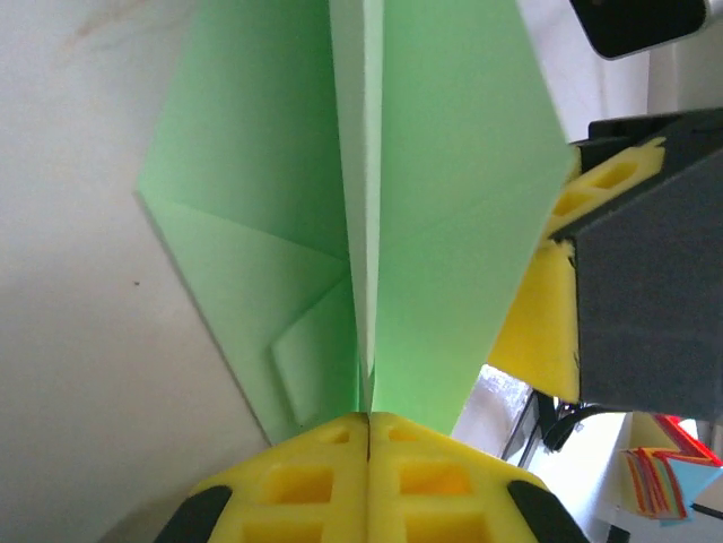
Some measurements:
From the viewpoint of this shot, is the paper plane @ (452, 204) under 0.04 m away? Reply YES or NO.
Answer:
NO
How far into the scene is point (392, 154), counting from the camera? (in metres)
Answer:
approximately 0.08 m
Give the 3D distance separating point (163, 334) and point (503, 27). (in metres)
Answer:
approximately 0.08 m
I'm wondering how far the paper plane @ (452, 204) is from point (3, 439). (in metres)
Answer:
approximately 0.08 m
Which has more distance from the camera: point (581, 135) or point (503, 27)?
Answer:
point (581, 135)
